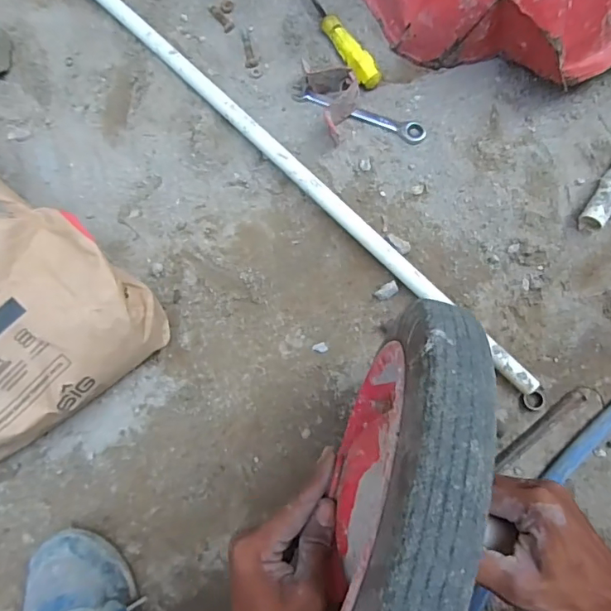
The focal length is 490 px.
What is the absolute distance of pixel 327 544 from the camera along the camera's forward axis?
33.2 centimetres

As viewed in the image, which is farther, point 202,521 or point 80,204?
point 80,204

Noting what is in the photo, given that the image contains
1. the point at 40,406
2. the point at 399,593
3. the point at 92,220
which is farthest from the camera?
the point at 92,220

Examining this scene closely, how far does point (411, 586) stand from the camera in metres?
0.216

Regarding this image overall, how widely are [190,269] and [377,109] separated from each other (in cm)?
29.2

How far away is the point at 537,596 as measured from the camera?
299mm

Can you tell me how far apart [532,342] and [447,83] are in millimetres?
323

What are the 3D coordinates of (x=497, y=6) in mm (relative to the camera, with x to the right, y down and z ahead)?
(201, -313, 509)

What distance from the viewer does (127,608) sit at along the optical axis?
1.526ft

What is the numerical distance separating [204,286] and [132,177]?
6.17 inches

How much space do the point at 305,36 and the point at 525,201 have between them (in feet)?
1.086

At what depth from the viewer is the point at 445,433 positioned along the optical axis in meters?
0.239

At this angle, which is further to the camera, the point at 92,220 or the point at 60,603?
the point at 92,220

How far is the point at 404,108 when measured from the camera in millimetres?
585

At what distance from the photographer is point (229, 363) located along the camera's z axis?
53.5cm

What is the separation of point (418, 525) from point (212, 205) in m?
0.437

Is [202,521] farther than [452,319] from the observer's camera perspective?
Yes

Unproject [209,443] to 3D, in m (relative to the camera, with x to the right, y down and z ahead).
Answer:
(-0.102, 0.146, 0.518)

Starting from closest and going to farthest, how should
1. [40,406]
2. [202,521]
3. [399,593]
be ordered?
[399,593] → [40,406] → [202,521]

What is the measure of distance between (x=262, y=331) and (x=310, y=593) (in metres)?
0.285

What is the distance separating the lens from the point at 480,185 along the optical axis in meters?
0.561

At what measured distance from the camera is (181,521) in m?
0.506

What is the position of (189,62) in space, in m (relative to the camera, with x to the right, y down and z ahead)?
(-0.138, -0.287, 0.573)
